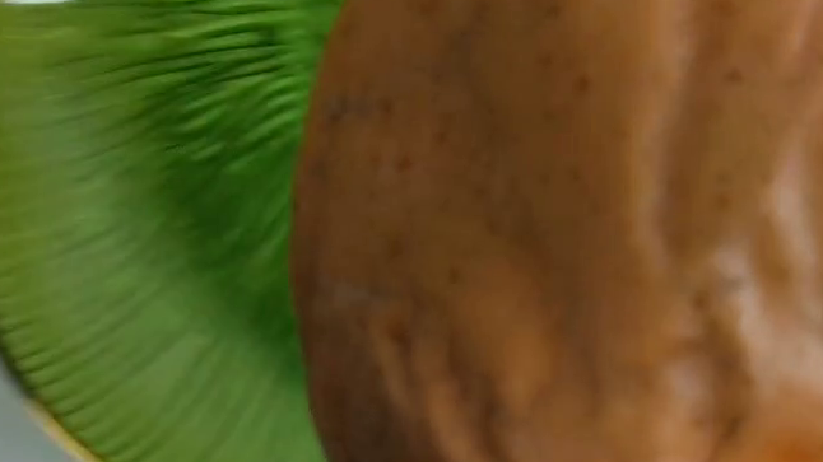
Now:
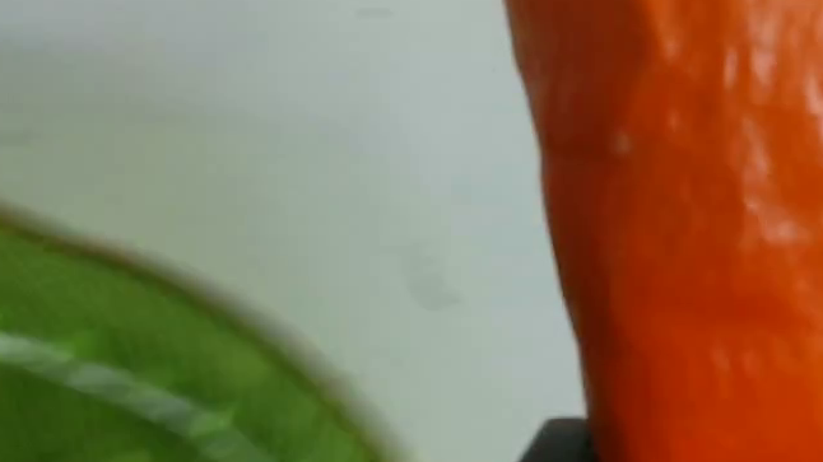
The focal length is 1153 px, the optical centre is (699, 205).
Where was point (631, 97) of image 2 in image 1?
moved
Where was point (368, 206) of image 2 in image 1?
out of view
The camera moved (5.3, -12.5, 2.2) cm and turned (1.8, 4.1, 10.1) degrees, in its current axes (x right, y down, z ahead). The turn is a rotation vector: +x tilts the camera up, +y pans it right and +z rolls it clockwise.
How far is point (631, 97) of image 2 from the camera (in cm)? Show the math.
Same point in image 1: it moved, so can't triangulate
Estimated depth ≈ 8.8 cm
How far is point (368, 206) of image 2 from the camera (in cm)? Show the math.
Same point in image 1: out of view, so can't triangulate
Estimated depth ≈ 25.9 cm
